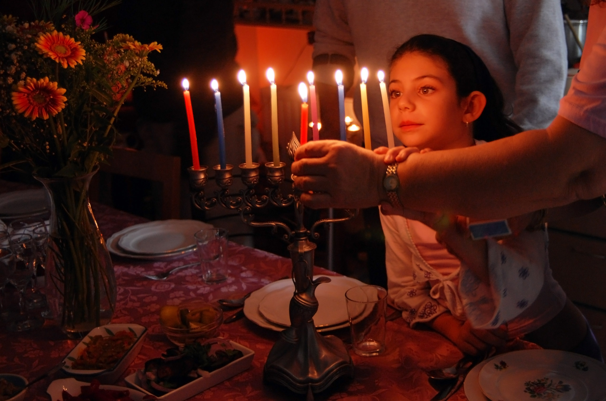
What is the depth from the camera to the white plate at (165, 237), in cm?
162.4
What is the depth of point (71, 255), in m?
1.13
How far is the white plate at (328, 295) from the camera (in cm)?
125.2
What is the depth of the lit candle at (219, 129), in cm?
90.4
